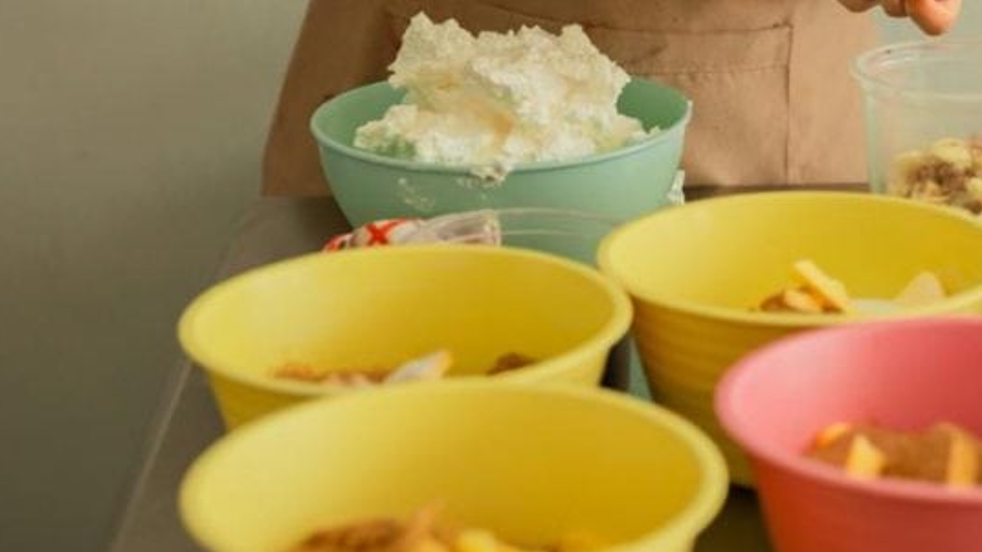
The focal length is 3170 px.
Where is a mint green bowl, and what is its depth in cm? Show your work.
Location: (524, 186)
Edge pixels: (323, 167), (676, 160)
Size in pixels = √((676 − 323)² + (167 − 160)²) = 353 px
Actual size ≈ 15.5 cm
Distance from the camera = focal length × actual size / size in pixels = 3170 × 15.5 / 353 = 139.2 cm
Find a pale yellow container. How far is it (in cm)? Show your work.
Location: (485, 488)
Edge pixels: (191, 466), (703, 525)
Size in pixels = √((703 − 191)² + (525 − 466)²) = 515 px
Actual size ≈ 17.1 cm
Distance from the camera = focal length × actual size / size in pixels = 3170 × 17.1 / 515 = 105.3 cm
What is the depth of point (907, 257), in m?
1.289
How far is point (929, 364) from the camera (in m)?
1.130
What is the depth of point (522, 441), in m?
1.073
